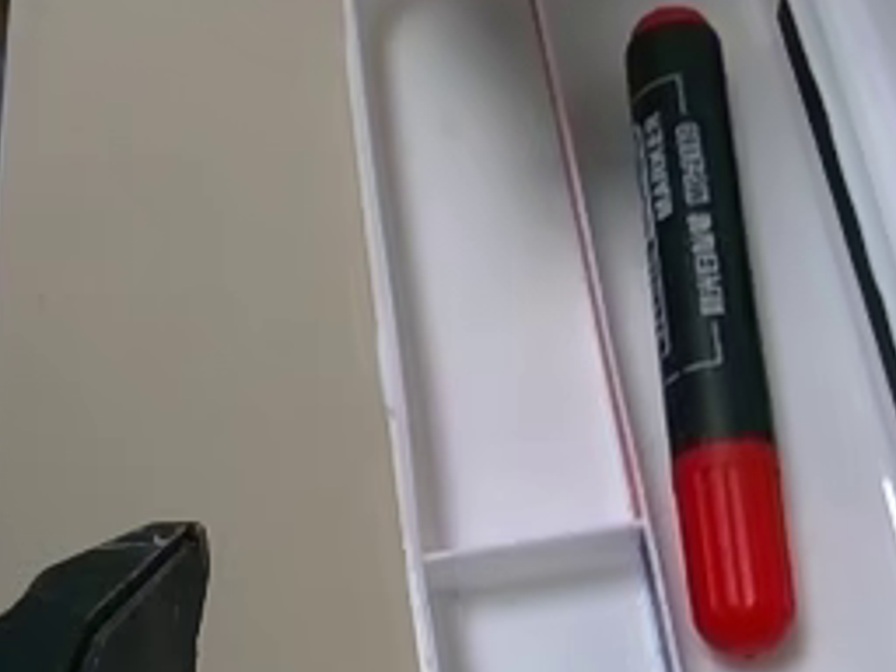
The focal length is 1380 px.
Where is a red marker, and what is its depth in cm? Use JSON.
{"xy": [677, 75], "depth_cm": 25.4}
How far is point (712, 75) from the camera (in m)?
0.256
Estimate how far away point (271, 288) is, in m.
0.261
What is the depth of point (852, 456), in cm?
23.3
